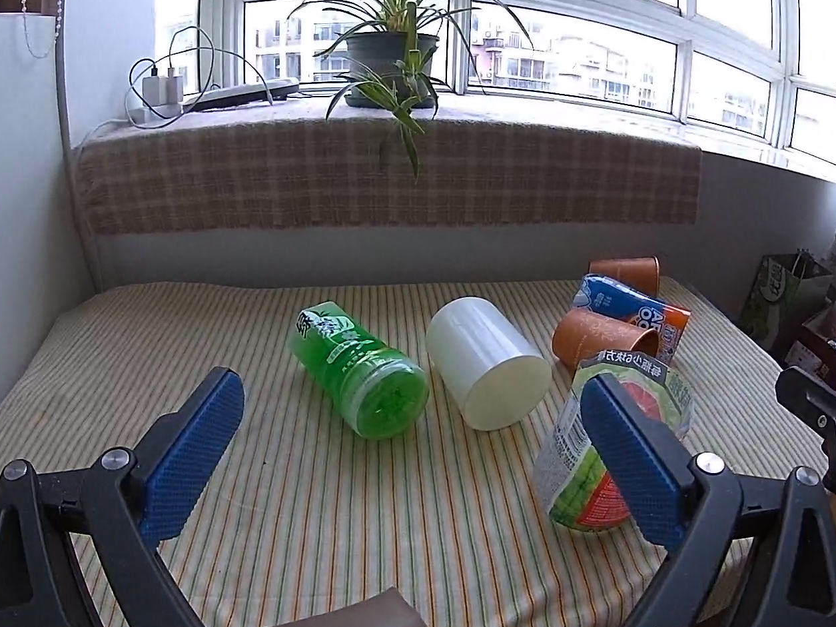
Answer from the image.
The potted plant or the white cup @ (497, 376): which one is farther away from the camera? potted plant
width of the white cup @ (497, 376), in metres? 0.068
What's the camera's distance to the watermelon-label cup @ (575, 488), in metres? 0.192
